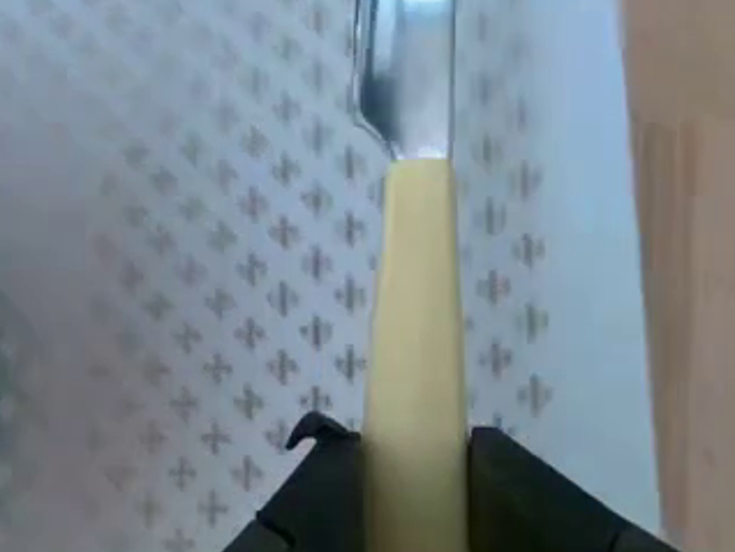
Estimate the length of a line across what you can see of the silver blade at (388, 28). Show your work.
True span ≈ 1.6 cm
Opposite edges: (354, 27), (451, 31)
Span in the image = sqrt((451 - 354)^2 + (31 - 27)^2) = 97 px
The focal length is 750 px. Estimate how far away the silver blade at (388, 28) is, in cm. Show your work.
Depth = focal length * true span / span in the image = 750 * 1.6 / 97 = 12.4 cm
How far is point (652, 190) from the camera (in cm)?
28.9
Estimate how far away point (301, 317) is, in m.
0.171
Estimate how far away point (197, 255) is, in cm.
18.0
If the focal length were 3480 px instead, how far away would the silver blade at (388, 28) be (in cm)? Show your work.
Depth = focal length * true span / span in the image = 3480 * 1.6 / 97 = 57.4 cm
